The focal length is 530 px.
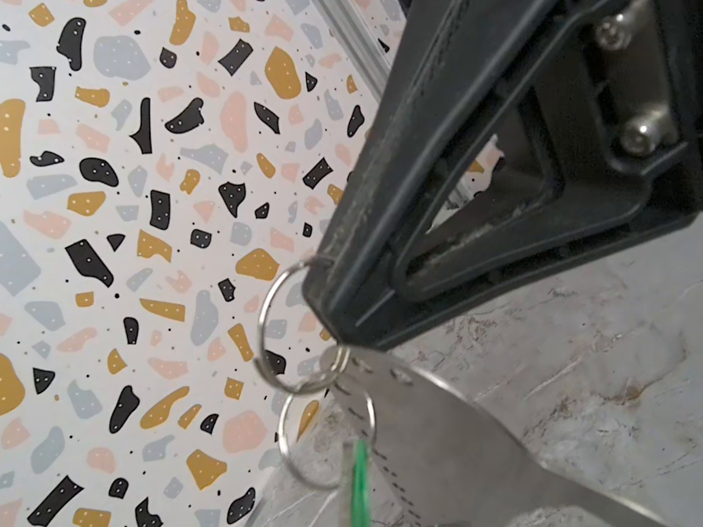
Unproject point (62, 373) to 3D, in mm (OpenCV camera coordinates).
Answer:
(-317, 113, 568)

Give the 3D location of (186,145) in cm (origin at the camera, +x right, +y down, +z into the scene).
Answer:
(-20.9, -13.7, 65.9)

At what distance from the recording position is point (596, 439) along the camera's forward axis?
1.507 ft

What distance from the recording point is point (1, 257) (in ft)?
1.766

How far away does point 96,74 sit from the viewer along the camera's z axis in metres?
0.599

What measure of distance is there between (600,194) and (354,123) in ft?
2.413

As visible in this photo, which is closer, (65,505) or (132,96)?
(65,505)

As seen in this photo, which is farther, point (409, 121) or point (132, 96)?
point (132, 96)

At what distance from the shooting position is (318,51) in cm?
78.0

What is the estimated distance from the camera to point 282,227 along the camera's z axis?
0.738 meters

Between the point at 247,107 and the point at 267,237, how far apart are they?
16.6 cm

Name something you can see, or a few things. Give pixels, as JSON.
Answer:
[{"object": "green-tagged key", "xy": [358, 483]}, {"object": "keyring", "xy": [496, 491]}, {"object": "ring link", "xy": [260, 322]}]

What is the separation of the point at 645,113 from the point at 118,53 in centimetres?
64.2

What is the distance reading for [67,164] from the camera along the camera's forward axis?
57.8cm

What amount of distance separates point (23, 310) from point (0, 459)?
0.143m

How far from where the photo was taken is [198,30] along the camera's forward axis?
0.671 meters

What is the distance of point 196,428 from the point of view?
2.154 ft
